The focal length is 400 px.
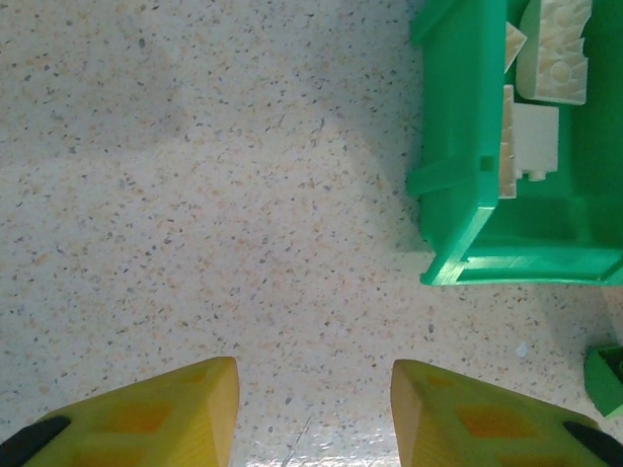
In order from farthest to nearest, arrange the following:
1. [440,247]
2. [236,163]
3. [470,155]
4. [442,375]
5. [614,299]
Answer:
[614,299], [236,163], [440,247], [470,155], [442,375]

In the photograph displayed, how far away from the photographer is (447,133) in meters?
0.201

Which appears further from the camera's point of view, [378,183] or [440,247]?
[378,183]

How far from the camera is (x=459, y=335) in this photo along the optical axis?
24.1 centimetres

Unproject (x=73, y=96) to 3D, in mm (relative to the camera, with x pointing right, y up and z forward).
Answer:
(-127, 73, 209)

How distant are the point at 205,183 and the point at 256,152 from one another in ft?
0.111

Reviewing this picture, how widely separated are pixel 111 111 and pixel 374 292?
7.00 inches

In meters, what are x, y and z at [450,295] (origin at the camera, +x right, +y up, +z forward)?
(0.085, -0.038, 0.240)

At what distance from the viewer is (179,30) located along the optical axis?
0.712 feet

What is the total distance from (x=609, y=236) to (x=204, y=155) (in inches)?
9.19

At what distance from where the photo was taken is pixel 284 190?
0.225 meters

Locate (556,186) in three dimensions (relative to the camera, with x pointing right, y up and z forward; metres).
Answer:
(0.154, 0.029, 0.247)

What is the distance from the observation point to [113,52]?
8.34 inches

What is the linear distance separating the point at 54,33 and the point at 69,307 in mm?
146

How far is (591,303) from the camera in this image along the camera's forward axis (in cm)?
25.5

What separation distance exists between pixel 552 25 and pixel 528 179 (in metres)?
0.088

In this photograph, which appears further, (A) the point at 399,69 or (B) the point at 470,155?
(A) the point at 399,69

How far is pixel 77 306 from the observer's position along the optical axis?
20.8cm

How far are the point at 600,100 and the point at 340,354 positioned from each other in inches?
8.35

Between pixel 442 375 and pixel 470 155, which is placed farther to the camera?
pixel 470 155

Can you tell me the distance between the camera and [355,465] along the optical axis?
0.230m

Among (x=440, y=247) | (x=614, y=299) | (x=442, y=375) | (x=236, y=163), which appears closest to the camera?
(x=442, y=375)

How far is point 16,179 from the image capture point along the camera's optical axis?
204 mm
